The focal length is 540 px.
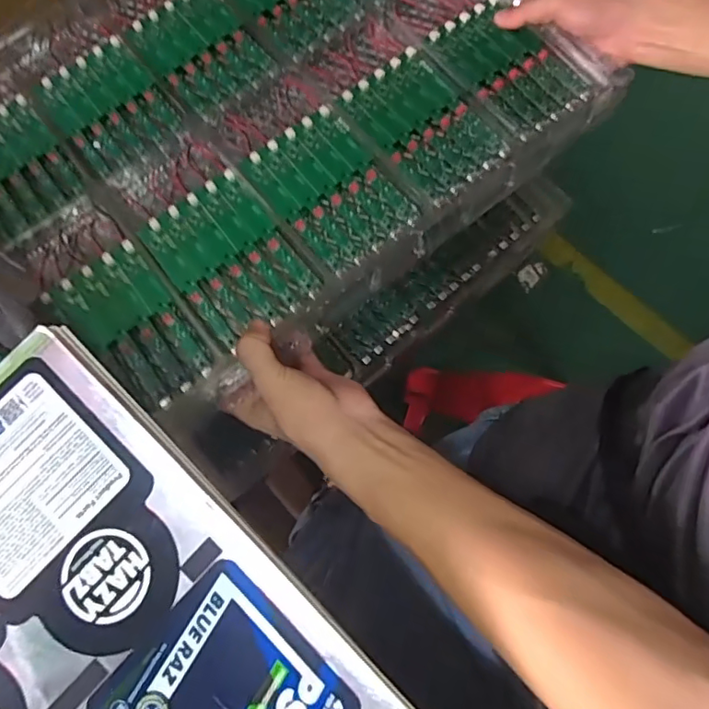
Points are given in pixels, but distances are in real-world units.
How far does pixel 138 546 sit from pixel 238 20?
47.6cm

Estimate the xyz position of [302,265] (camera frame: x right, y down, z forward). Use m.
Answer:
(-0.044, -0.075, 0.437)

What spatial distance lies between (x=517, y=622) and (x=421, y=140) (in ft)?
1.21

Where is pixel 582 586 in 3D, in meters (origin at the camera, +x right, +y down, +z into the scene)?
(0.115, 0.116, 0.292)

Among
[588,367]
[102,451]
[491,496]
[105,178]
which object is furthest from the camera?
[588,367]

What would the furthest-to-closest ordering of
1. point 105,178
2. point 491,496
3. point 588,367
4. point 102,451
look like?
point 588,367, point 105,178, point 491,496, point 102,451

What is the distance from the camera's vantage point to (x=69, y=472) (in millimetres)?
276

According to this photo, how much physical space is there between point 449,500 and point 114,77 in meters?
0.48

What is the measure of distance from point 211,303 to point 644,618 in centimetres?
34.1

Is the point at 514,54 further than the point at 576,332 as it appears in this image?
No

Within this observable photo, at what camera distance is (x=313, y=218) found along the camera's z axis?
17.58 inches

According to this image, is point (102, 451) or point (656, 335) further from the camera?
point (656, 335)

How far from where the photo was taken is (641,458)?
377 millimetres

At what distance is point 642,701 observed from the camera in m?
0.26

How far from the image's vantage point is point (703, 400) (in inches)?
14.29

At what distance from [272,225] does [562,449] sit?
0.29 m

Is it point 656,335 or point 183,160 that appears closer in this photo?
point 183,160

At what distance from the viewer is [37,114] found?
0.48 metres

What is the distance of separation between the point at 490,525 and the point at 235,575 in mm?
142

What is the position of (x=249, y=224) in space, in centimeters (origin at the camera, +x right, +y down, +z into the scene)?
(-8.9, -11.1, 44.1)

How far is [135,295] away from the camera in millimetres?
429

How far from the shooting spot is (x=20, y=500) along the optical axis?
27.5 cm

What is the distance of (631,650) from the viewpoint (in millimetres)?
272
